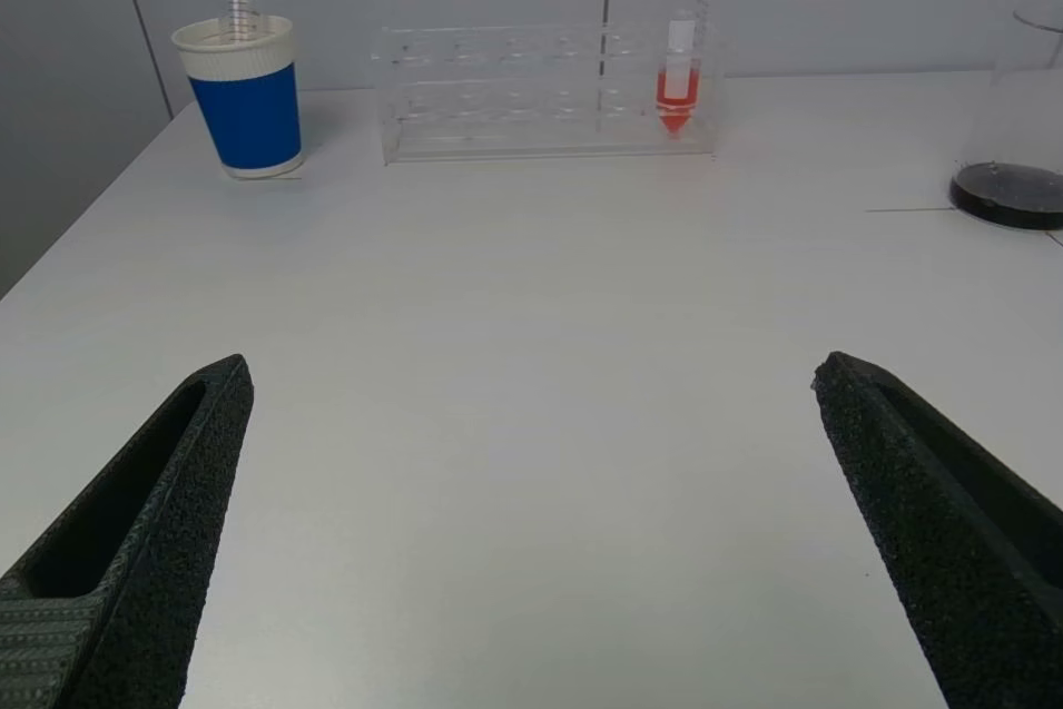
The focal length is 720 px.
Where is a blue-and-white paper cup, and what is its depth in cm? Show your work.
Pixel: (244, 94)
Opposite edges: (198, 101), (295, 94)
Span in pixels = √((295 − 198)² + (101 − 94)²) = 97 px
True span ≈ 6.5 cm
Distance from the camera = focal length × true span / span in pixels = 720 × 6.5 / 97 = 48.2 cm
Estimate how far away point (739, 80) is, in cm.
63.8
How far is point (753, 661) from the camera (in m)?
0.221
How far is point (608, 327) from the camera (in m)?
0.360
